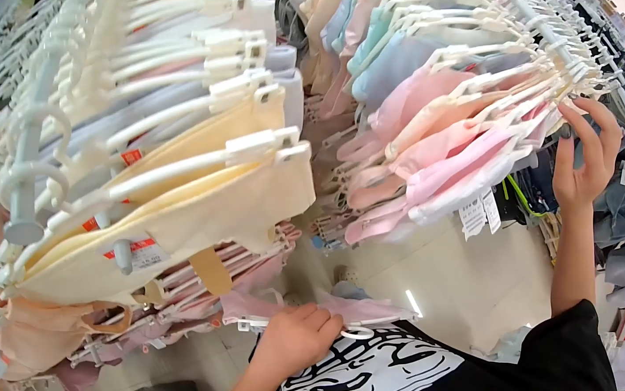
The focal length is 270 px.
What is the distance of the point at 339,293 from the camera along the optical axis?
2.683ft

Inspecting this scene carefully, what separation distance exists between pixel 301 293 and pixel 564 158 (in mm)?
1195

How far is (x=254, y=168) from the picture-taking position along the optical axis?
0.509 ft

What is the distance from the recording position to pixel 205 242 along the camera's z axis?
243 mm

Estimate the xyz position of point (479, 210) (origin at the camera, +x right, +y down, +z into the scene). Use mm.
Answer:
(215, 18, 305)

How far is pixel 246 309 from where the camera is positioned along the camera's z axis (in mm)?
334

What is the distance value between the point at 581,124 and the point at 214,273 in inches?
14.35

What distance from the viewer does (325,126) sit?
1.925ft

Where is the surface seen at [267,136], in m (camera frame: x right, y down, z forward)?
(-0.023, -0.030, 0.136)

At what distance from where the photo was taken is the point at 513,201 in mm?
1101

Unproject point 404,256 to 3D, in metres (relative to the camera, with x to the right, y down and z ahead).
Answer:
(0.493, 0.331, 1.387)

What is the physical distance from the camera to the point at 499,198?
1.173 metres

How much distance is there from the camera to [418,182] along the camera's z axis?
19.6cm

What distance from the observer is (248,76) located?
0.484 ft
